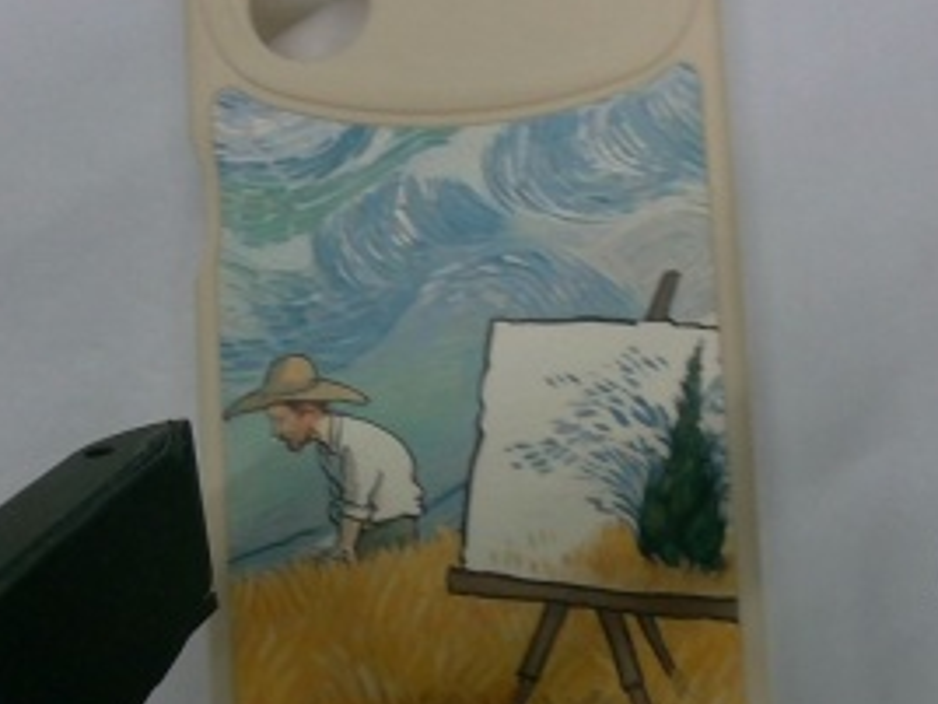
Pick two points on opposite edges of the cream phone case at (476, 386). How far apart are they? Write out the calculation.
Real size ≈ 8.4 cm
Endpoints: (203, 394), (742, 380)
Size in pixels = √((742 - 203)² + (394 - 380)²) = 539 px
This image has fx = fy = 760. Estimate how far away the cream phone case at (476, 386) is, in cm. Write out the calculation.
Depth = focal length × real size / size in pixels = 760 × 8.4 / 539 = 11.8 cm
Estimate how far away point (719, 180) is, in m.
0.118
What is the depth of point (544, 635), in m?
0.112
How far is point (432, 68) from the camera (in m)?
0.118
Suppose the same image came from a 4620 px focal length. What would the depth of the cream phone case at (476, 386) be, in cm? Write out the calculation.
Depth = focal length × real size / size in pixels = 4620 × 8.4 / 539 = 72.0 cm
